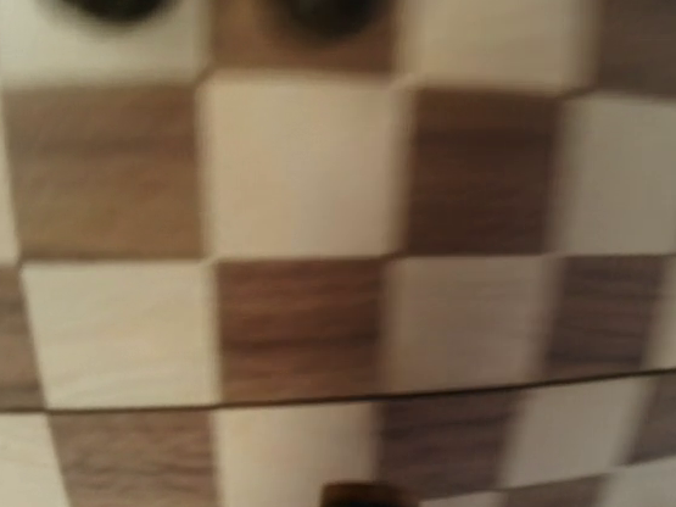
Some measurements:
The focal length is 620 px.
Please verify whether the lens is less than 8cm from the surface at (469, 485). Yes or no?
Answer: no
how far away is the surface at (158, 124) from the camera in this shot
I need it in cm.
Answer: 9.0cm
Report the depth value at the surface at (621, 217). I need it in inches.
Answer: 4.3in
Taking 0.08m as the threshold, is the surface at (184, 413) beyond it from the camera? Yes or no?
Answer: yes
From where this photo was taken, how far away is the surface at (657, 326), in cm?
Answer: 12.2cm
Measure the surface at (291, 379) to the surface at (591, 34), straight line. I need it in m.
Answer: 0.079m
